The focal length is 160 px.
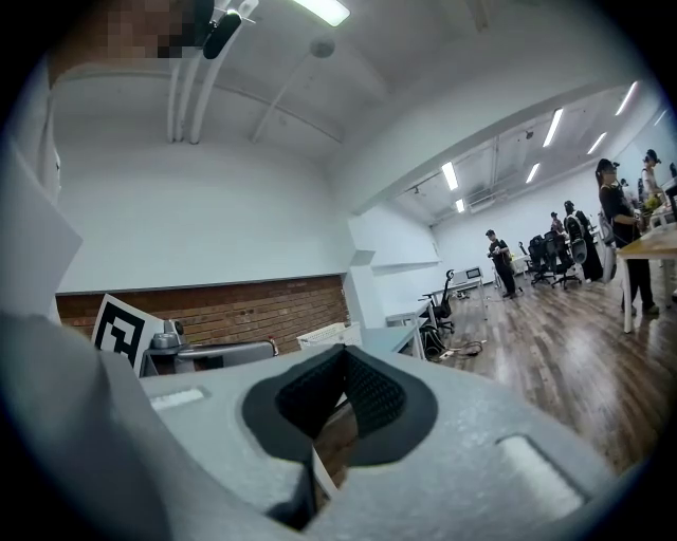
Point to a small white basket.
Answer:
(329, 336)

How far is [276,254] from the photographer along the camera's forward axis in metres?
1.301

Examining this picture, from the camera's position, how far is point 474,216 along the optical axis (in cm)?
455.7

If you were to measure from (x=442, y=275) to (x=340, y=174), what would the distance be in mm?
5176

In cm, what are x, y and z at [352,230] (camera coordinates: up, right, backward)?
(41.1, 12.0, -181.9)

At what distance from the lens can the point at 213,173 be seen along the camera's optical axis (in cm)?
104.9

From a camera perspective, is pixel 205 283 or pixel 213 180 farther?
pixel 213 180

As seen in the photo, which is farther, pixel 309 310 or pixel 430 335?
pixel 430 335

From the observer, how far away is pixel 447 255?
517.8 centimetres

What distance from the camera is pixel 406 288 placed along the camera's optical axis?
3.102m

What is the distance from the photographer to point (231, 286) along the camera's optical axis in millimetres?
1080

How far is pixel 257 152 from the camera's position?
4.732 ft

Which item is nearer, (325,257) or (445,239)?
(325,257)

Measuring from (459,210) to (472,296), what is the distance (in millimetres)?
2908

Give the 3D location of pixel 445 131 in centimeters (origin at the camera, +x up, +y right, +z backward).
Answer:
(124.0, 94.9, -105.4)

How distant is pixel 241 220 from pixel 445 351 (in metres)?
2.853

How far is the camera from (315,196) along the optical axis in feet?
6.188

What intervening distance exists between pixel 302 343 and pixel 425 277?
4172mm
